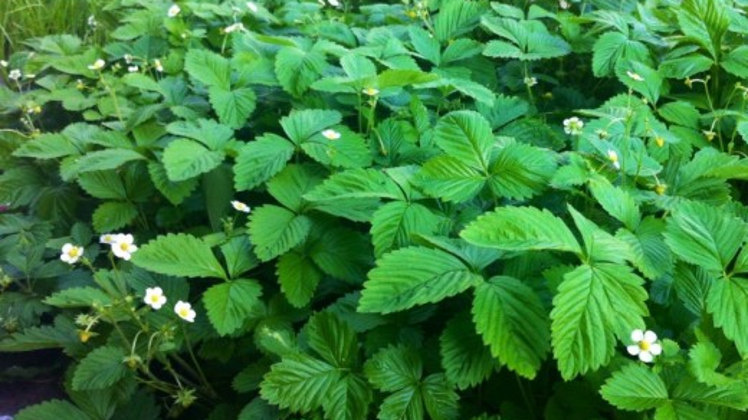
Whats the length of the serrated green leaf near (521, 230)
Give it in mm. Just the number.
60

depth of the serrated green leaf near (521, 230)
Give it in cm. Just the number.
60.7

